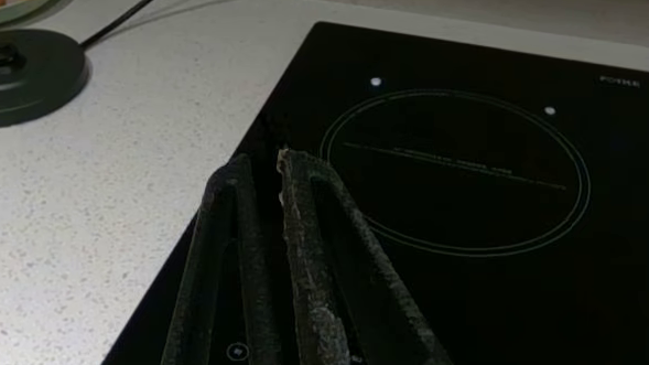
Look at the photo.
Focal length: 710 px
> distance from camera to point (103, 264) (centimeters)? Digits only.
44.8
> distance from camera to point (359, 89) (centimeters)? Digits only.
60.4
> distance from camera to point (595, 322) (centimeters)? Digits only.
43.3
